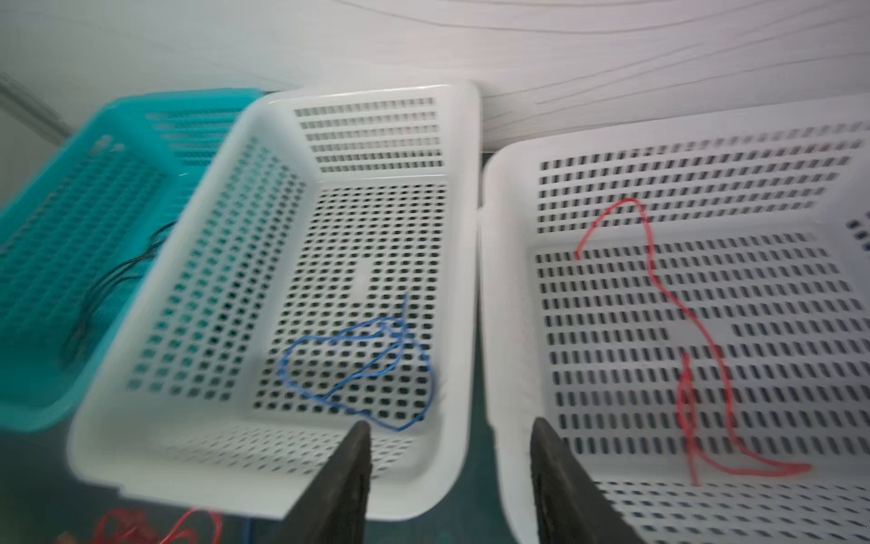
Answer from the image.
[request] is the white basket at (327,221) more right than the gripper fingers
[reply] No
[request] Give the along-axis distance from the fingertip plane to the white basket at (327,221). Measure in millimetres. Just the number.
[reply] 305
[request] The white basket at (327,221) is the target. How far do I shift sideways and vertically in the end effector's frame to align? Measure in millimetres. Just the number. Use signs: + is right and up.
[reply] -150, -43
